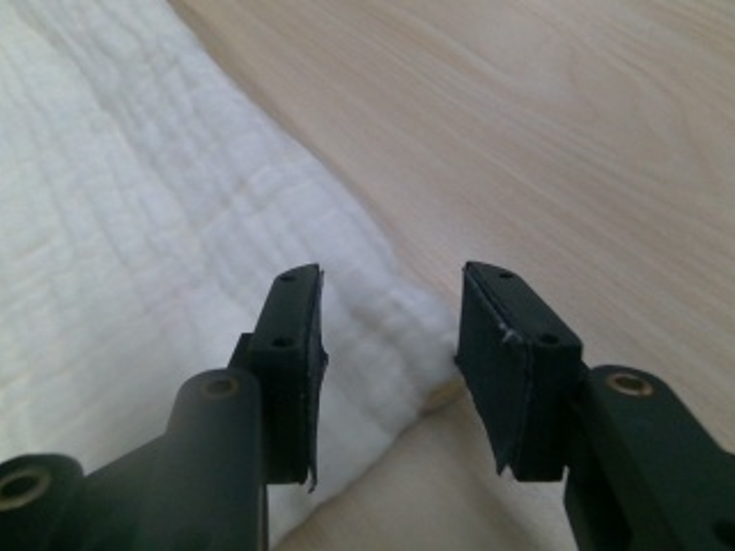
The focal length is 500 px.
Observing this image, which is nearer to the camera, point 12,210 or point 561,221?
point 561,221

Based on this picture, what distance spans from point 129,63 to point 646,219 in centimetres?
19.0

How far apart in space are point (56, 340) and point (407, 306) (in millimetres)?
101

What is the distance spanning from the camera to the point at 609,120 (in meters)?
0.156

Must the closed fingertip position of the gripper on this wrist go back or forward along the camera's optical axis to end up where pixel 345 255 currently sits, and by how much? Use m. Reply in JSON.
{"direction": "forward", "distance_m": 0.026}

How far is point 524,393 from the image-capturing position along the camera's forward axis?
0.073 m

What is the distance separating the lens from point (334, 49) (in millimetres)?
183

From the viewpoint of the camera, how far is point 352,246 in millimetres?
142

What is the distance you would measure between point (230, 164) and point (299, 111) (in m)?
0.031

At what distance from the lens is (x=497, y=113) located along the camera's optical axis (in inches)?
6.37

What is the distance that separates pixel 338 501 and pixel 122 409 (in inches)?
2.44

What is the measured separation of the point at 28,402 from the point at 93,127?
100 mm

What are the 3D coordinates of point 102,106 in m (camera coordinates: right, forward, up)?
(-0.099, 0.181, 0.063)

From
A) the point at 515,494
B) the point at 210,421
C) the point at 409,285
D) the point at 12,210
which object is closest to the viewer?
the point at 210,421

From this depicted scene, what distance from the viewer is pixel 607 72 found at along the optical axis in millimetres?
165

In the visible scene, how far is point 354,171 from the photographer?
0.515ft

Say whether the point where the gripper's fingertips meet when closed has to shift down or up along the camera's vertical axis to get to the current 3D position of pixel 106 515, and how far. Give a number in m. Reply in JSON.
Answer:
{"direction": "down", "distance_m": 0.021}

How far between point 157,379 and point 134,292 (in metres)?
0.029

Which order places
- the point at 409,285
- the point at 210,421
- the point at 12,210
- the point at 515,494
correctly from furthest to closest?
1. the point at 12,210
2. the point at 409,285
3. the point at 515,494
4. the point at 210,421

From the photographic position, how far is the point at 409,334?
119 millimetres

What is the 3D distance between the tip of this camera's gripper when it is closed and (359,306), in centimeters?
1.8

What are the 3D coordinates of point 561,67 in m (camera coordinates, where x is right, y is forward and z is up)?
(0.065, 0.168, 0.069)

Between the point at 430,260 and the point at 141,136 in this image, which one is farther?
the point at 141,136

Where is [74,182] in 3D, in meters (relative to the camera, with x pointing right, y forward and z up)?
(-0.100, 0.166, 0.032)

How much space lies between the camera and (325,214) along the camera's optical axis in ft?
0.488

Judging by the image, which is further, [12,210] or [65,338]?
[12,210]

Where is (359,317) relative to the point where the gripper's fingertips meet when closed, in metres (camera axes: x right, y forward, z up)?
(-0.007, 0.015, -0.004)
